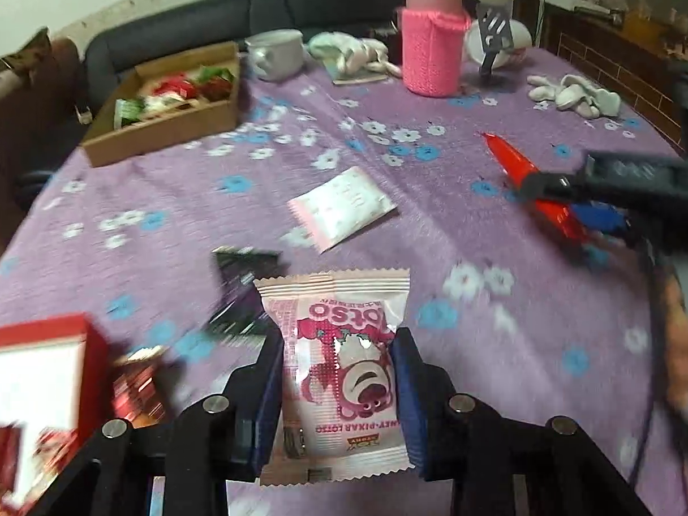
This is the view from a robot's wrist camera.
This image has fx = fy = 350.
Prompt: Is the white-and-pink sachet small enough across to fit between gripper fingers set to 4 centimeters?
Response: No.

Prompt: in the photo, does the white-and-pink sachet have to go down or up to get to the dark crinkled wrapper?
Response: Down.

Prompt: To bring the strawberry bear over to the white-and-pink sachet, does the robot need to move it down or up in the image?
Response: Up.

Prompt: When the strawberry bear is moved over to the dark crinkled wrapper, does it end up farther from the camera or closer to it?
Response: Farther.

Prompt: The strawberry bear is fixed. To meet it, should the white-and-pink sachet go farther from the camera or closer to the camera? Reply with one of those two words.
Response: Closer.

